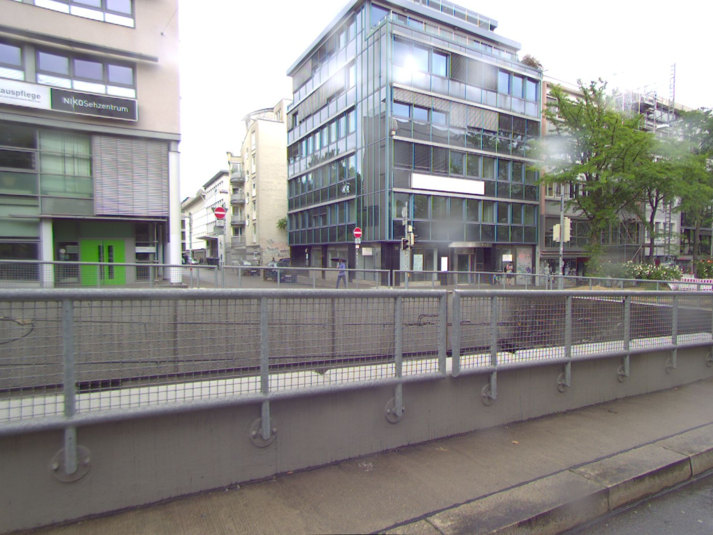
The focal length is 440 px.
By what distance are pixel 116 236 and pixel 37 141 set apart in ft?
16.0

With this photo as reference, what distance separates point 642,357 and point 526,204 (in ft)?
107

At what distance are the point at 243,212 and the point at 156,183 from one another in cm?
3854

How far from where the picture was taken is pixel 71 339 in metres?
8.98

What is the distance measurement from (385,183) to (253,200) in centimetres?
3242

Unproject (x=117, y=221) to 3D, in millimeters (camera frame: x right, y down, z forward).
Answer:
(-11512, -2118, 21358)

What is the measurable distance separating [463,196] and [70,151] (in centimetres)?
2283

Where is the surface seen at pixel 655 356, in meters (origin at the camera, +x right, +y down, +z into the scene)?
(3.47, 1.00, 5.01)

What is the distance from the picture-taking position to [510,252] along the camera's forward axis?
33857 millimetres

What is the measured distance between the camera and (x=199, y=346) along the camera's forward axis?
33.4ft

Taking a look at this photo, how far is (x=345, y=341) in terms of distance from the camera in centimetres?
1205

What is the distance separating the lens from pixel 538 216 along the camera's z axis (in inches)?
1379

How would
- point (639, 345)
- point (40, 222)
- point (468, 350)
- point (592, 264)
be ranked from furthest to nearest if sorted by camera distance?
1. point (592, 264)
2. point (40, 222)
3. point (468, 350)
4. point (639, 345)

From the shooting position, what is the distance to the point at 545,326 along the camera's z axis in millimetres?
3965

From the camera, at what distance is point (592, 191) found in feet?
96.4

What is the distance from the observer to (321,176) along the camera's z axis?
118 feet

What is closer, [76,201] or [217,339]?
[217,339]

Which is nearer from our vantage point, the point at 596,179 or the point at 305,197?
the point at 596,179

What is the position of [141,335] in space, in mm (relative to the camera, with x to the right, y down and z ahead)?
(-4660, 1408, 9589)

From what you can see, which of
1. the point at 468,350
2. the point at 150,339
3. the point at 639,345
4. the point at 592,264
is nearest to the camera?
the point at 639,345

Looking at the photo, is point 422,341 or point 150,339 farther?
point 422,341

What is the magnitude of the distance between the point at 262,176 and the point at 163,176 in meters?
33.1

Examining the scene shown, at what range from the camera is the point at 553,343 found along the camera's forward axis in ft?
14.1
